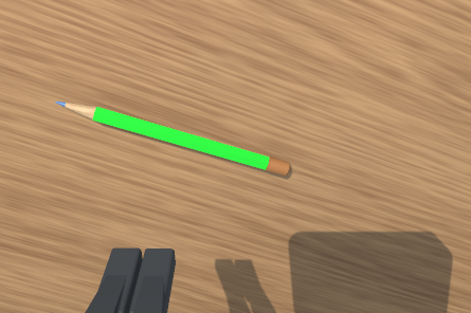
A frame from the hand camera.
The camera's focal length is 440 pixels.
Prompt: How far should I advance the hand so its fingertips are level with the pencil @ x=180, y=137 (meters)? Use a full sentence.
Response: Depth-wise, along the approach, the pencil @ x=180, y=137 lies in front of the fingers by 0.077m.

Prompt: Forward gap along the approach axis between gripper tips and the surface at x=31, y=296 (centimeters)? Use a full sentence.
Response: The fingertips would draw even with the surface at x=31, y=296 after a forward move of 7.9cm.

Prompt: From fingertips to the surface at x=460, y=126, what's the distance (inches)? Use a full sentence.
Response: The separation between the fingertips and the surface at x=460, y=126 measures 6.1in.

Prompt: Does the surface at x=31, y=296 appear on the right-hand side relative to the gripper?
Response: no

